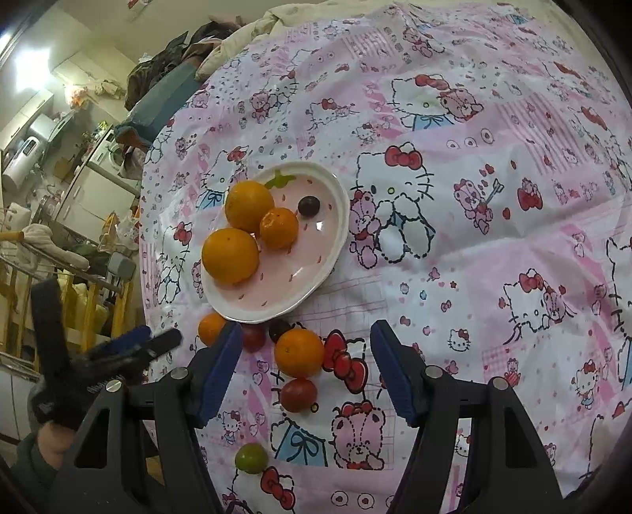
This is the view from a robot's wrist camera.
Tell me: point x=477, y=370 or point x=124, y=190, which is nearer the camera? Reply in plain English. In the comparison between point x=477, y=370 and point x=124, y=190, the closer to the camera is point x=477, y=370.
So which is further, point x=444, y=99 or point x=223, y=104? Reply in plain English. Seen from the camera, of point x=444, y=99 and point x=223, y=104 the further one is point x=223, y=104.
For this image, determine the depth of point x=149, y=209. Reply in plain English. Point x=149, y=209 is at a depth of 43.6 centimeters.
